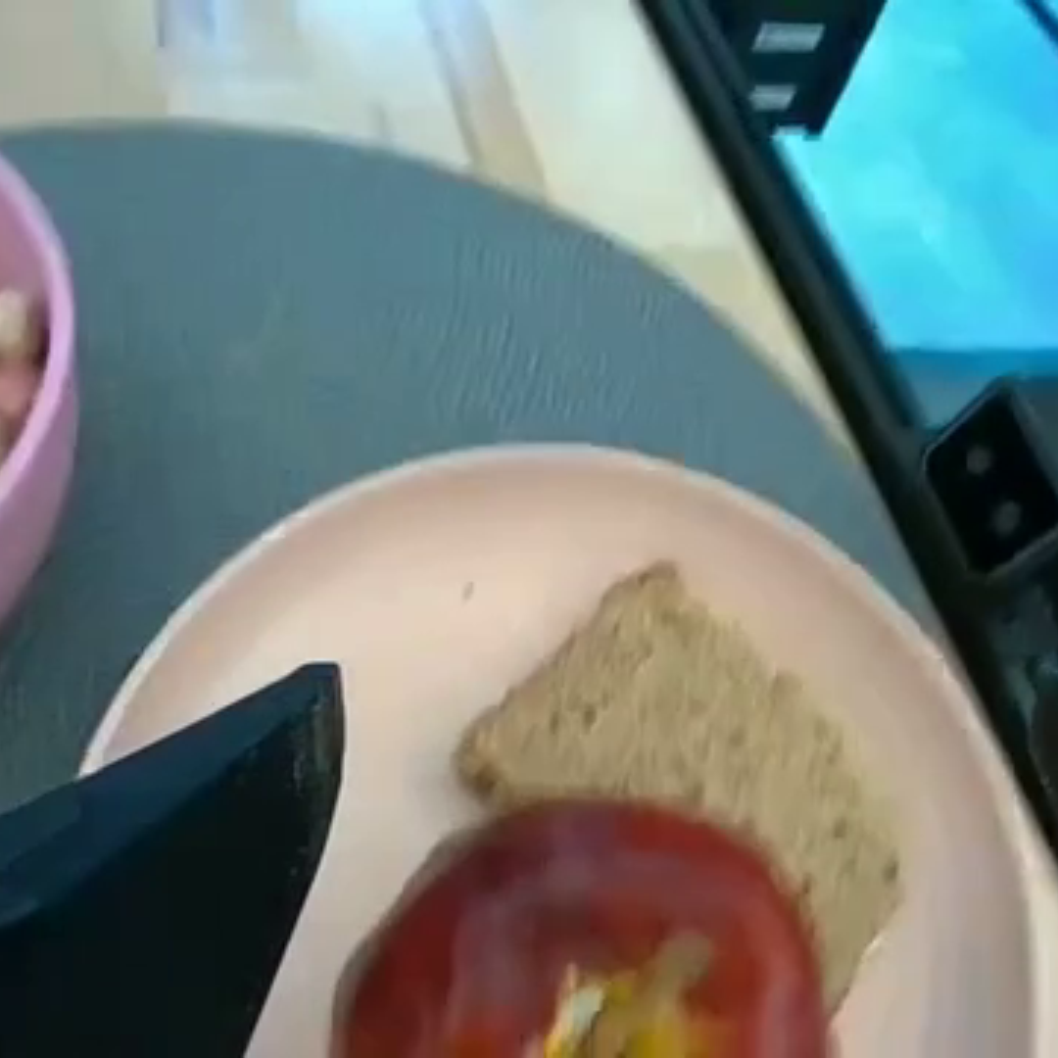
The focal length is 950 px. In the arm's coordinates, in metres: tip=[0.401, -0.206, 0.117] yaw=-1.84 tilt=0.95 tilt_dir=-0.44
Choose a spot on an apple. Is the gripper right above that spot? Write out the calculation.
Apple: at (586, 941)
Spot straight below the gripper: (614, 799)
Offset right in the picture: about -0.005 m
Offset up in the picture: about -0.020 m
Picture right, in the arm's axes = (cos(yaw), sin(yaw)) = (cos(-1.84), sin(-1.84)) = (-0.266, -0.964)
Picture up, in the arm's axes = (-sin(yaw), cos(yaw)) = (0.964, -0.266)
Move = offset right * picture right + offset up * picture up = -0.005 * (-0.266, -0.964) + (-0.020) * (0.964, -0.266) = (-0.018, 0.010) m
Goal = tip + move = (0.401, -0.206) + (-0.018, 0.010) = (0.383, -0.196) m
Distance to move = sqrt((-0.018)^2 + 0.010^2) = 0.021 m
Lined up (within 0.02 m)? 0.021 >= 0.02, so no
